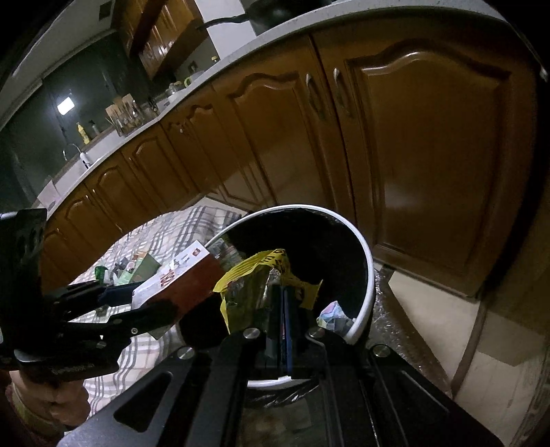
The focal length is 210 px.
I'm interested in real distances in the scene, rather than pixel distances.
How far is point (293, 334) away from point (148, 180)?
1.62 m

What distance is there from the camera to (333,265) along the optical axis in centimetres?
24.4

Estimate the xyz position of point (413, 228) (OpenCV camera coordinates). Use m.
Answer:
(0.357, -0.021, 0.484)

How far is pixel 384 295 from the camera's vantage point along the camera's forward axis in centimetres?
43.2

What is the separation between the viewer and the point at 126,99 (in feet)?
3.82

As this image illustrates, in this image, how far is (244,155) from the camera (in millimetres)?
809

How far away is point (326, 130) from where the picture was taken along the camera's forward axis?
47.0cm

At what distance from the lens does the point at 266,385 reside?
0.12 metres

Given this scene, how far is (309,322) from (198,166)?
1.36 metres

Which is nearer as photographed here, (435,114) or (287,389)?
(287,389)

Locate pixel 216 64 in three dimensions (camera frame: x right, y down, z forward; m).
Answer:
(-0.197, -0.536, 0.478)

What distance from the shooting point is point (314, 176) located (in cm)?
63.0

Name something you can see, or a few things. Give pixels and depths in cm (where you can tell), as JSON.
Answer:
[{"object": "yellow snack wrapper", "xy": [254, 285], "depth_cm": 12.6}, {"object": "milk carton", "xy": [179, 275], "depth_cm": 14.5}, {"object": "bin", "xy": [366, 285]}]

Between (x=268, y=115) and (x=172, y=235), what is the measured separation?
445mm

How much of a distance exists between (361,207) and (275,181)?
1.171 feet

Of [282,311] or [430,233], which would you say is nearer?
[282,311]

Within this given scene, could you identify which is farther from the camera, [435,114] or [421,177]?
[421,177]

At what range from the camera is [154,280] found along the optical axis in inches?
6.19
